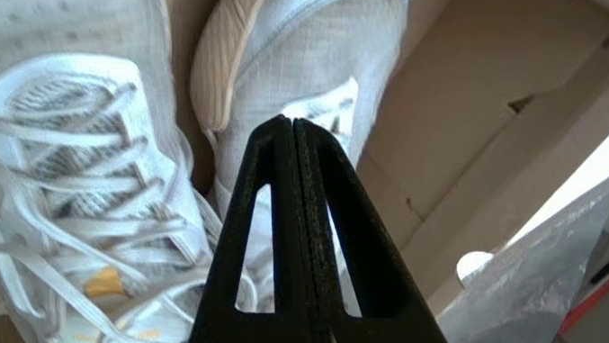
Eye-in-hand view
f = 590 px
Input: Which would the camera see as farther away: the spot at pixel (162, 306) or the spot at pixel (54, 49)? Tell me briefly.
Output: I'd go with the spot at pixel (162, 306).
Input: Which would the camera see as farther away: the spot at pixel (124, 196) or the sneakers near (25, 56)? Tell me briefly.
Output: I'd go with the spot at pixel (124, 196).
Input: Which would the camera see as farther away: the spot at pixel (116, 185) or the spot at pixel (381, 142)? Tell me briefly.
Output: I'd go with the spot at pixel (381, 142).
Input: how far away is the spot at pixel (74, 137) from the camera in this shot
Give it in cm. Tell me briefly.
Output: Approximately 15 centimeters.
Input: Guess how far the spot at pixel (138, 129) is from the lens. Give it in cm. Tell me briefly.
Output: The spot at pixel (138, 129) sits about 16 centimeters away.
